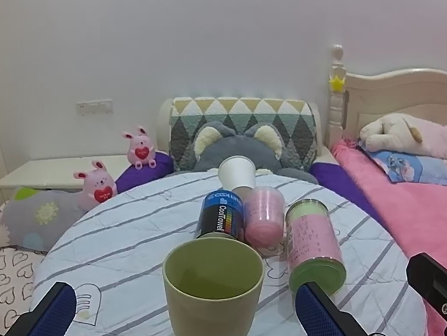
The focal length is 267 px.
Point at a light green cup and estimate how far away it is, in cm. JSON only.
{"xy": [212, 304], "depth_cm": 16.3}
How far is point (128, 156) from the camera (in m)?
1.030
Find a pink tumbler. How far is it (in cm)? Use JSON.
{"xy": [263, 216], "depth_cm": 33.8}
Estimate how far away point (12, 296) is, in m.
0.799
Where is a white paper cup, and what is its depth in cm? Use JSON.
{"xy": [236, 172], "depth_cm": 44.8}
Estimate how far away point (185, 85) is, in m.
1.207
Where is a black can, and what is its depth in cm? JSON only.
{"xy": [218, 213], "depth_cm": 33.0}
